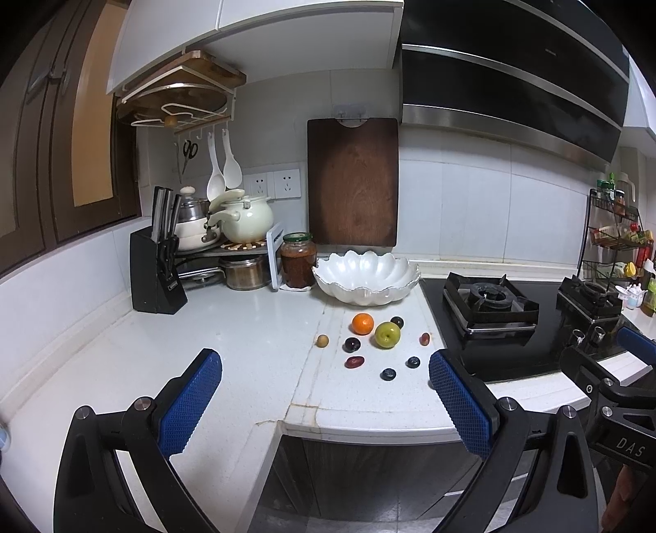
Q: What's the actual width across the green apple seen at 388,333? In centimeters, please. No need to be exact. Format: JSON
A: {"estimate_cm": 5}
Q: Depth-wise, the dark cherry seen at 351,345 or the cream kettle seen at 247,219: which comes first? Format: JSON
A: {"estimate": "dark cherry"}
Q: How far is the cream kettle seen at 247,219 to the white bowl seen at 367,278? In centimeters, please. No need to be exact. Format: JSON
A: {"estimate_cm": 39}
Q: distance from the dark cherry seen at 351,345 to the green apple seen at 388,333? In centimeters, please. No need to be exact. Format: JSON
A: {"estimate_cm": 7}
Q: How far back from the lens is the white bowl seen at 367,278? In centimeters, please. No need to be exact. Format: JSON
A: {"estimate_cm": 74}
